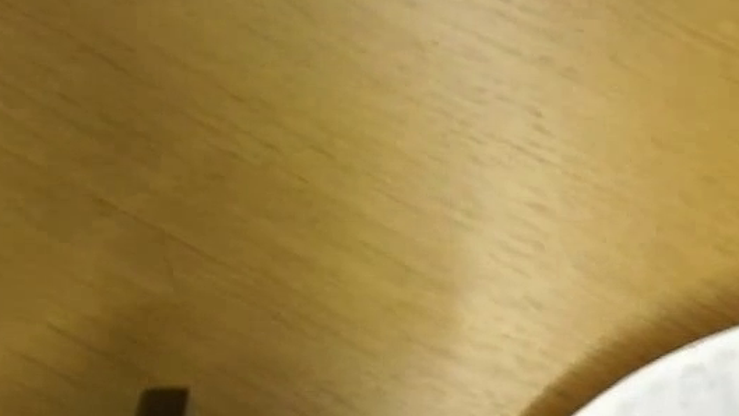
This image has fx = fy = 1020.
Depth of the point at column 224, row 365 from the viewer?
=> From the viewpoint of this photo, the point at column 224, row 365 is 26.2cm away.
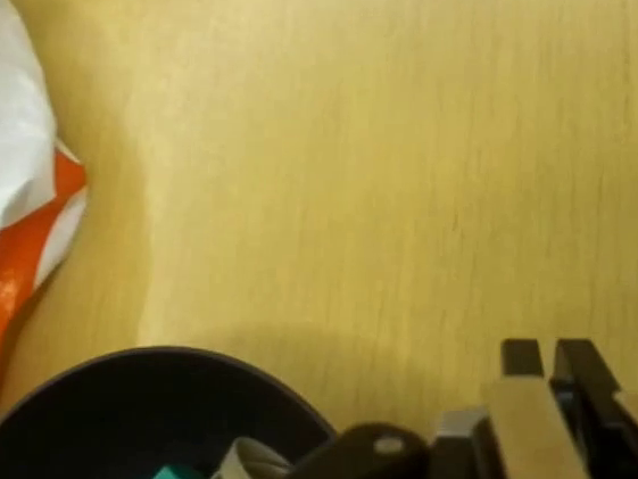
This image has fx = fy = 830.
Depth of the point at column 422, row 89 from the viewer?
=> From the viewpoint of this photo, the point at column 422, row 89 is 35.3cm away.
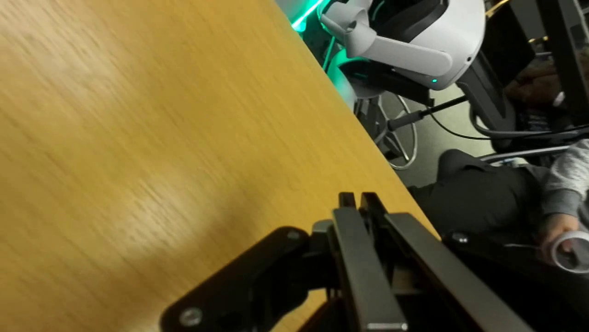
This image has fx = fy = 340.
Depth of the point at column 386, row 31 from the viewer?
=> From the viewpoint of this photo, the point at column 386, row 31 is 40.4cm away.
